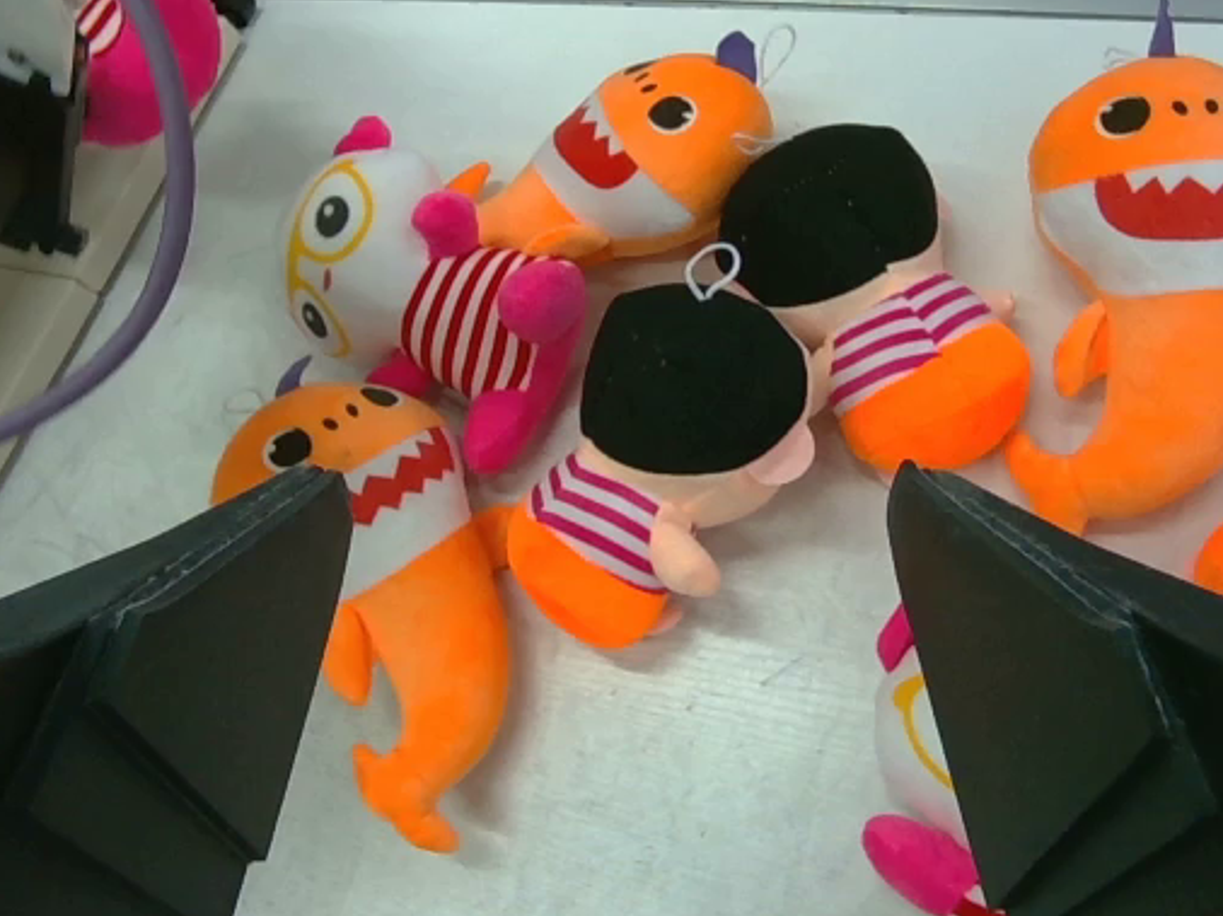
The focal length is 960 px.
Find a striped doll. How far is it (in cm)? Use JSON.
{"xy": [395, 286], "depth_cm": 48.9}
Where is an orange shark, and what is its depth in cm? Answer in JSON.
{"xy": [1173, 170], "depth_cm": 39.5}
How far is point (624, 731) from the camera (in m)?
0.438
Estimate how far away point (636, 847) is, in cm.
41.5
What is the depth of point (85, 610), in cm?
8.6
